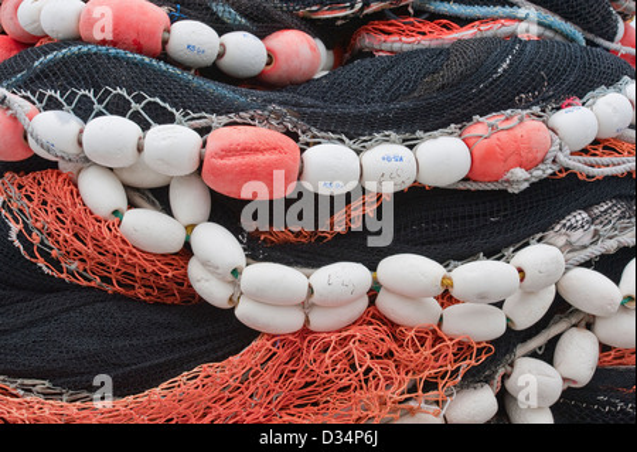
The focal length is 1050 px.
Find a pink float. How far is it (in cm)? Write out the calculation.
Pixel: (251, 163)
Edges: (204, 159), (297, 169)
Apparent span = sqrt((297 - 204)^2 + (169 - 159)^2) = 94 px
Physical span: about 18.8 cm
Depth = focal length * physical span / apparent span = 1050 * 18.8 / 94 = 210.0 cm
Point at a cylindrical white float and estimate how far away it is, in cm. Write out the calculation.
Pixel: (269, 316)
Edges: (235, 311), (305, 322)
Apparent span = sqrt((305 - 235)^2 + (322 - 311)^2) = 71 px
Physical span: about 14.5 cm
Depth = focal length * physical span / apparent span = 1050 * 14.5 / 71 = 214.4 cm
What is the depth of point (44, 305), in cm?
225.5
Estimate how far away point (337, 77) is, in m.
2.365
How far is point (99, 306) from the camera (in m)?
2.245
